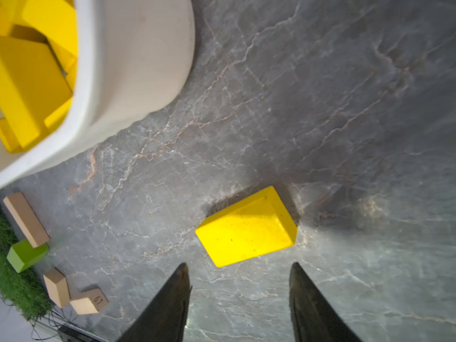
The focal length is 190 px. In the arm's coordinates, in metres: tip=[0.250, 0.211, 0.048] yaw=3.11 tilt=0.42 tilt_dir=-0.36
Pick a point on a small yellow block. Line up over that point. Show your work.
Small yellow block: pixel (252, 229)
Spot straight below the gripper: (252, 245)
Gap right in the image ≈ -0.001 m
Gap up in the image ≈ 0.010 m
Image right, in the arm's axes = (cos(yaw), sin(yaw)) = (cos(3.11), sin(3.11)) = (-1.000, 0.032)
Image up, in the arm's axes = (-sin(yaw), cos(yaw)) = (-0.032, -1.000)
Move = gap right * image right + gap up * image up = -0.001 * (-1.000, 0.032) + 0.010 * (-0.032, -1.000) = (0.001, -0.010) m
New position = tip + move = (0.250, 0.211) + (0.001, -0.010) = (0.251, 0.201) m
Distance to move = sqrt(0.001^2 + (-0.010)^2) = 0.010 m
Already lined up (within 0.02 m)? 0.010 < 0.02, so yes
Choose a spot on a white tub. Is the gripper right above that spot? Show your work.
White tub: pixel (136, 36)
Spot straight below the gripper: (252, 245)
Gap right in the image ≈ -0.034 m
Gap up in the image ≈ 0.097 m
Image right, in the arm's axes = (cos(yaw), sin(yaw)) = (cos(3.11), sin(3.11)) = (-1.000, 0.032)
Image up, in the arm's axes = (-sin(yaw), cos(yaw)) = (-0.032, -1.000)
Move = gap right * image right + gap up * image up = -0.034 * (-1.000, 0.032) + 0.097 * (-0.032, -1.000) = (0.031, -0.098) m
New position = tip + move = (0.250, 0.211) + (0.031, -0.098) = (0.281, 0.113) m
Distance to move = sqrt(0.031^2 + (-0.098)^2) = 0.103 m
Lined up (within 0.02 m)? 0.103 >= 0.02, so no
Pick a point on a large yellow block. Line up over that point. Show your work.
Large yellow block: pixel (16, 64)
Spot straight below the gripper: (252, 245)
Gap right in the image ≈ -0.149 m
Gap up in the image ≈ 0.095 m
Image right, in the arm's axes = (cos(yaw), sin(yaw)) = (cos(3.11), sin(3.11)) = (-1.000, 0.032)
Image up, in the arm's axes = (-sin(yaw), cos(yaw)) = (-0.032, -1.000)
Move = gap right * image right + gap up * image up = -0.149 * (-1.000, 0.032) + 0.095 * (-0.032, -1.000) = (0.146, -0.100) m
New position = tip + move = (0.250, 0.211) + (0.146, -0.100) = (0.396, 0.111) m
Distance to move = sqrt(0.146^2 + (-0.100)^2) = 0.177 m
Already lined up (within 0.02 m)? 0.177 >= 0.02, so no
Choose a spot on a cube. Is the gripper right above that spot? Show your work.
Cube: pixel (24, 255)
Spot straight below the gripper: (252, 245)
Gap right in the image ≈ -0.329 m
Gap up in the image ≈ -0.119 m
Image right, in the arm's axes = (cos(yaw), sin(yaw)) = (cos(3.11), sin(3.11)) = (-1.000, 0.032)
Image up, in the arm's axes = (-sin(yaw), cos(yaw)) = (-0.032, -1.000)
Move = gap right * image right + gap up * image up = -0.329 * (-1.000, 0.032) + (-0.119) * (-0.032, -1.000) = (0.333, 0.108) m
New position = tip + move = (0.250, 0.211) + (0.333, 0.108) = (0.583, 0.319) m
Distance to move = sqrt(0.333^2 + 0.108^2) = 0.350 m
Lined up (within 0.02 m)? 0.350 >= 0.02, so no
